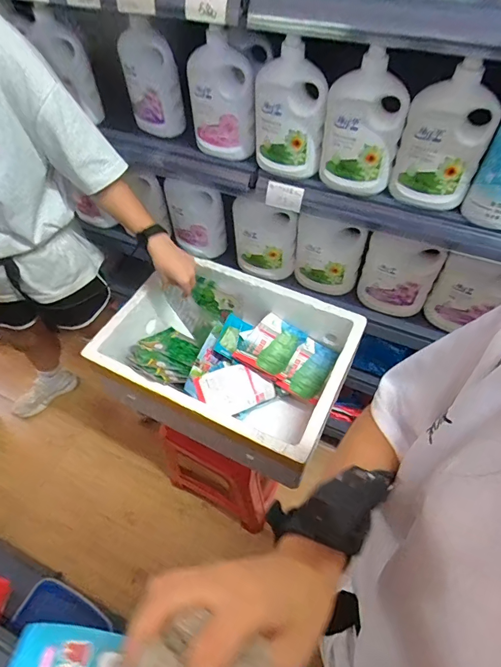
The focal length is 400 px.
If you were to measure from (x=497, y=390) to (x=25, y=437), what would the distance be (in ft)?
5.873

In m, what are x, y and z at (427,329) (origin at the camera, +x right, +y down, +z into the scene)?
(0.415, -0.010, 0.937)

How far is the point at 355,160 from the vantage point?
0.686 m

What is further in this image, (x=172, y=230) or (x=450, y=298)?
(x=172, y=230)

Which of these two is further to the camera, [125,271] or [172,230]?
[125,271]

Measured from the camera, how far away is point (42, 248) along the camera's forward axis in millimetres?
899

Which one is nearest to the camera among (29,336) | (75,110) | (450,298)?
(75,110)

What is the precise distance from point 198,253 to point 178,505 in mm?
883

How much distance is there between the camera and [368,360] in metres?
1.164

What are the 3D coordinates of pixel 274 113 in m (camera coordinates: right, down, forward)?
(0.041, -0.379, 0.687)

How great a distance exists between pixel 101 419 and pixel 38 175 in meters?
1.180

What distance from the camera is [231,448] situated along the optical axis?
0.844 meters

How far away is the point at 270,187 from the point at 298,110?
0.470ft

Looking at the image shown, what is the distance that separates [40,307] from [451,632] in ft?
3.458

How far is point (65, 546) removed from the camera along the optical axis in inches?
51.87

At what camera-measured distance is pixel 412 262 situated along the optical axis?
0.826m

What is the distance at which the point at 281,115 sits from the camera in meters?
0.680

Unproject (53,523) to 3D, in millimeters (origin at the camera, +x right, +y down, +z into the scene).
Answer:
(-678, 655, 1376)

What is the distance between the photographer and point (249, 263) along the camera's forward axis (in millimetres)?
1046

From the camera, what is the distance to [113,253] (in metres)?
1.293

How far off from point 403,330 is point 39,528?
1.356 meters

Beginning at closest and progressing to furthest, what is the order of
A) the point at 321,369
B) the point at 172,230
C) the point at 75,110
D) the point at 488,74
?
the point at 488,74
the point at 75,110
the point at 321,369
the point at 172,230

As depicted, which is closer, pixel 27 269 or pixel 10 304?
pixel 27 269
